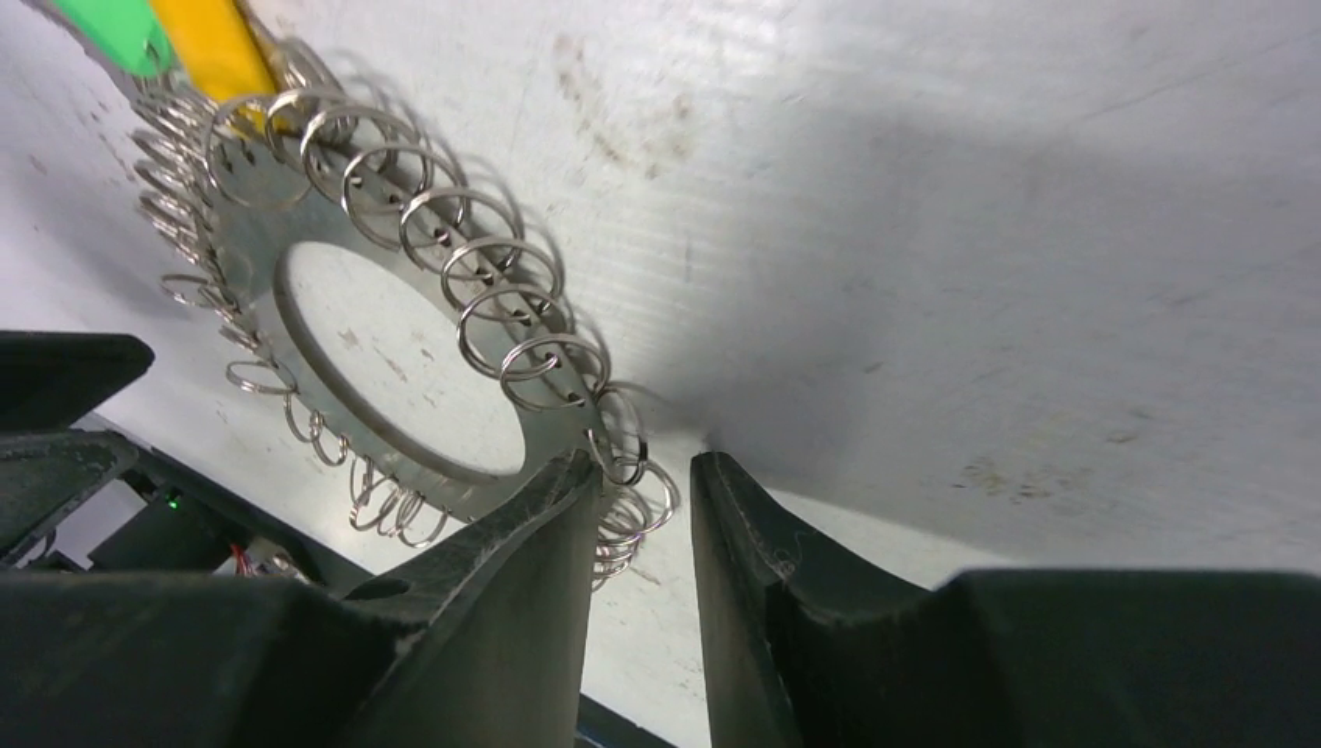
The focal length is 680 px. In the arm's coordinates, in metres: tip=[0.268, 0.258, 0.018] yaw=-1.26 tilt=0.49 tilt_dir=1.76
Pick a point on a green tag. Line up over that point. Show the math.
Green tag: at (122, 39)
Going straight down, the gripper lands at: (658, 430)
Error right in the picture ~ -0.128 m
Error up in the picture ~ 0.064 m
Picture right, in the arm's axes = (cos(yaw), sin(yaw)) = (cos(-1.26), sin(-1.26)) = (0.306, -0.952)
Picture up, in the arm's axes = (-sin(yaw), cos(yaw)) = (0.952, 0.306)
Move = error right * picture right + error up * picture up = -0.128 * (0.306, -0.952) + 0.064 * (0.952, 0.306) = (0.022, 0.141) m
Target = tip + move = (0.268, 0.258) + (0.022, 0.141) = (0.290, 0.399) m
Length of the move = sqrt(0.022**2 + 0.141**2) = 0.143 m
Lined up before moving (within 0.02 m)? 0.143 >= 0.02, so no
